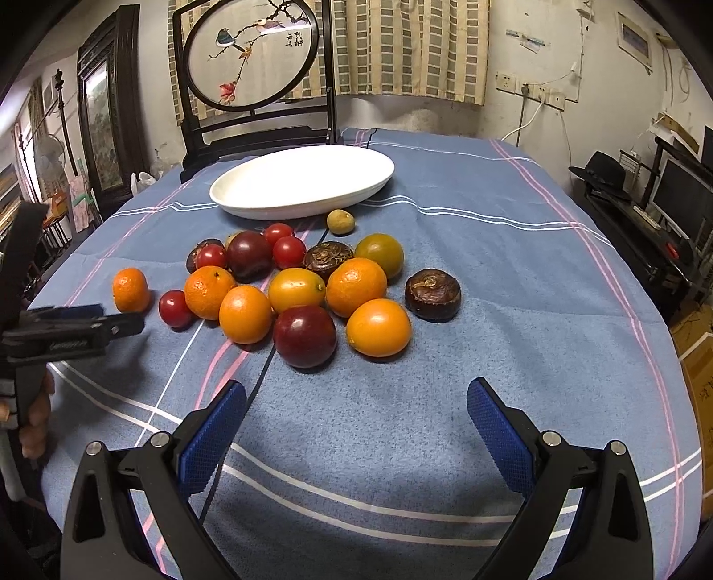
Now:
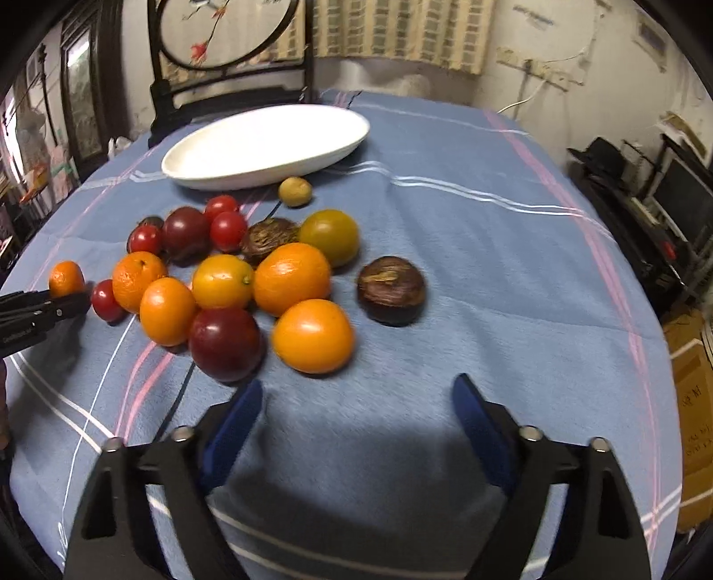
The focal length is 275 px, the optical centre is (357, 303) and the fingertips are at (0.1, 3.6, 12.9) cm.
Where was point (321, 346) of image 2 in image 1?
[389, 333]
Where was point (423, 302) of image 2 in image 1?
[459, 301]
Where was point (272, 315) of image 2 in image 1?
[339, 315]
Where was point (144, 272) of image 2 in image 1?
[219, 282]
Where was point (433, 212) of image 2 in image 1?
[456, 234]
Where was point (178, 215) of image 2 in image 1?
[242, 238]
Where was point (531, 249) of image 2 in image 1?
[539, 259]
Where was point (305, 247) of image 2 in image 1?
[367, 260]
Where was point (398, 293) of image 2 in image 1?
[440, 294]
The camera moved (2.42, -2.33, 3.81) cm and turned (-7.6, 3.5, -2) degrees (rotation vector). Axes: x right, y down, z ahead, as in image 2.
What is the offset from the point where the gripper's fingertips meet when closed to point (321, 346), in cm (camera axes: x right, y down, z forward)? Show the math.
Same point in image 1: (389, 333)
Lens distortion: small
Without the rotation = (389, 333) rotated by (7.6, -3.5, 2) degrees = (371, 297)
Disparity in x = 371 - 321 = 50 px
Pixels from centre = 371 - 357 = 14 px
Depth = (focal length * move right - pixels from centre * move ahead) / disparity = (275 * 2.42 - 14 * 3.81) / 50 = (665.5 - 53.34) / 50 = 612.16 / 50 = 12.2 cm
Right of the camera = (x - centre x) * depth / focal length = (321 - 357) * 12.2 / 275 = -1.6 cm
Down from the camera = (y - centre y) * depth / focal length = (346 - 303) * 12.2 / 275 = 1.9 cm
Offset = (right, down, depth) - fingertips = (-1.6, 1.9, 12.2) - (0.1, 3.6, 12.9) = (-1.7, -1.7, -0.7) cm
Between the fingers? no
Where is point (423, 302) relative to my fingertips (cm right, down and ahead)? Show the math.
Same point in image 1: (459, 301)
Lens distortion: small
Without the rotation = (459, 301) rotated by (7.6, -3.5, 2) degrees = (442, 268)
Disparity in y = 268 - 302 = -34 px
Pixels from centre = 268 - 303 = -35 px
Depth = (focal length * move down - pixels from centre * move ahead) / disparity = (275 * (-2.33) - (-35) * 3.81) / (-34) = (-640.75 - (-133.35)) / (-34) = -507.4 / (-34) = 14.9 cm
Right of the camera = (x - centre x) * depth / focal length = (423 - 357) * 14.9 / 275 = 3.6 cm
Down from the camera = (y - centre y) * depth / focal length = (302 - 303) * 14.9 / 275 = -0.1 cm
Offset = (right, down, depth) - fingertips = (3.6, -0.1, 14.9) - (0.1, 3.6, 12.9) = (3.5, -3.7, 2.0) cm
Between the fingers? no
